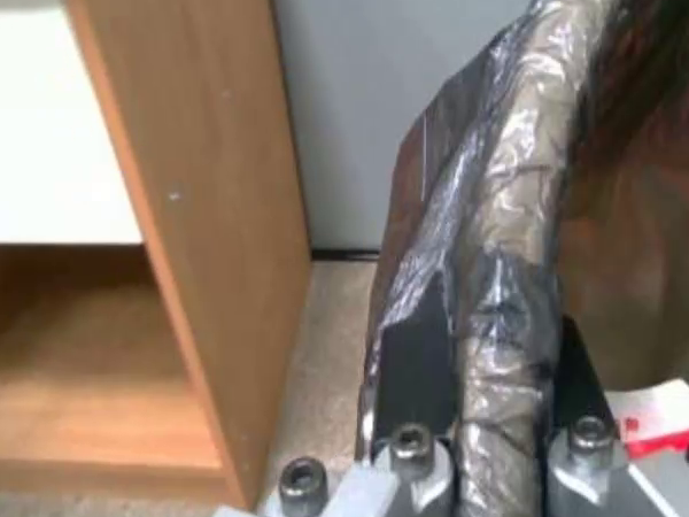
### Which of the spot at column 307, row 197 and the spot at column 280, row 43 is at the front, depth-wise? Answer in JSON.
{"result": "spot at column 280, row 43"}

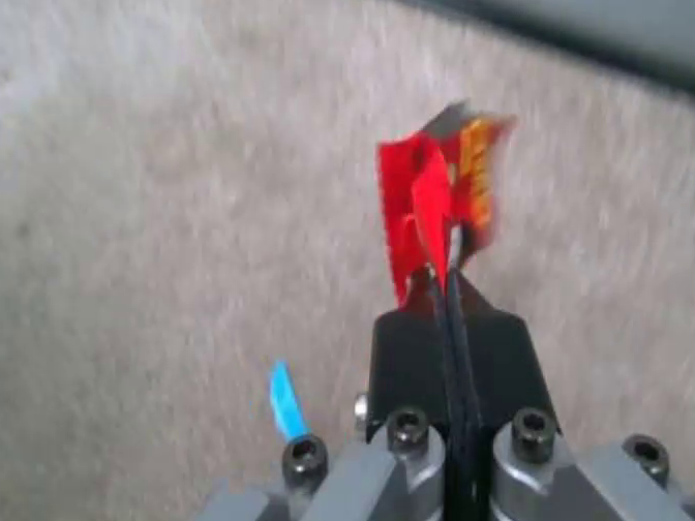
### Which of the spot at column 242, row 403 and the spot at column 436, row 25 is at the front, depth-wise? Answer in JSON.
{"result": "spot at column 242, row 403"}

